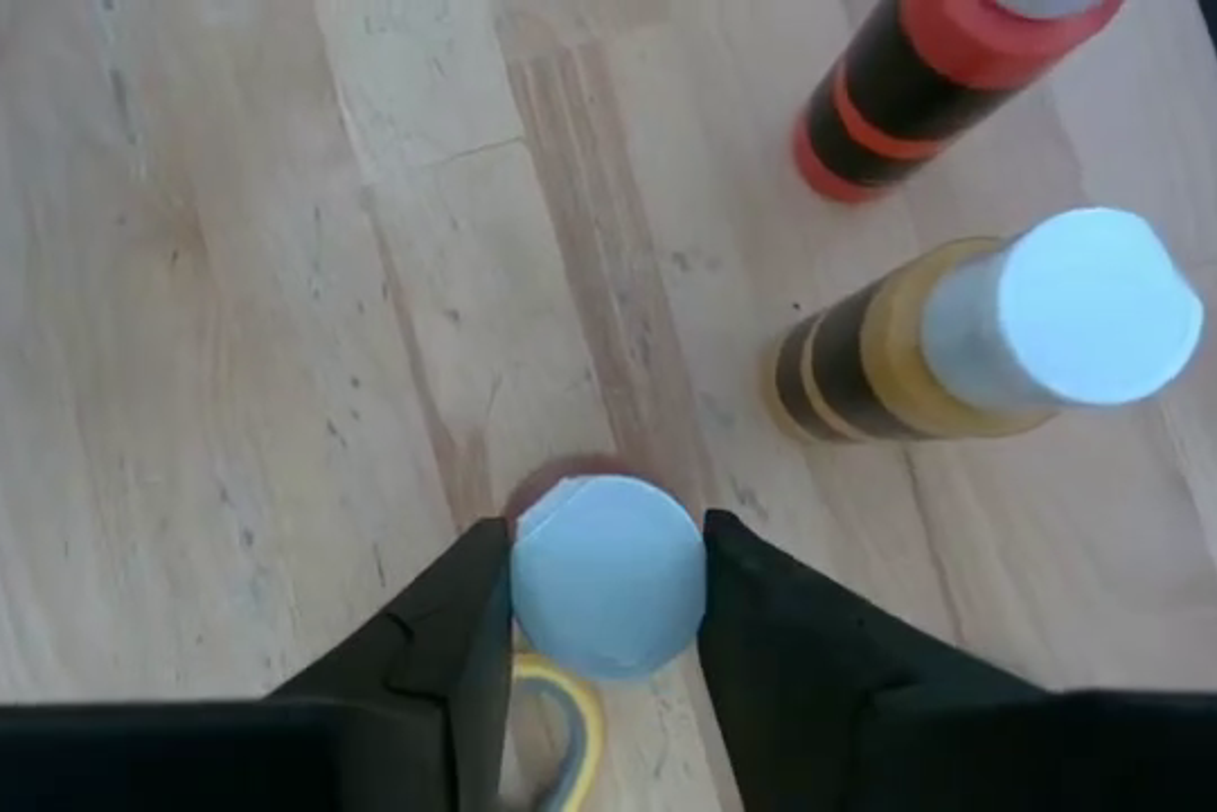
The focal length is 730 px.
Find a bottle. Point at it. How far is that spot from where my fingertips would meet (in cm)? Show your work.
Where the fingertips would meet: at (596, 541), depth ≈ 11.0 cm
Bottle: at (1042, 323), depth ≈ 9.3 cm
Ahead = object depth - fingertip depth = 9.3 - 11.0 = -1.7 cm
Right of the fingertips ≈ 5.6 cm
Down from the fingertips ≈ -3.1 cm
Distance = √(ahead² + right² + down²) = √((-1.7)² + 5.6² + (-3.1)²) = 6.6 cm
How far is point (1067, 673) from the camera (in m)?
0.180
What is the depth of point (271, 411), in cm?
19.7
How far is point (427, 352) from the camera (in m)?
0.195
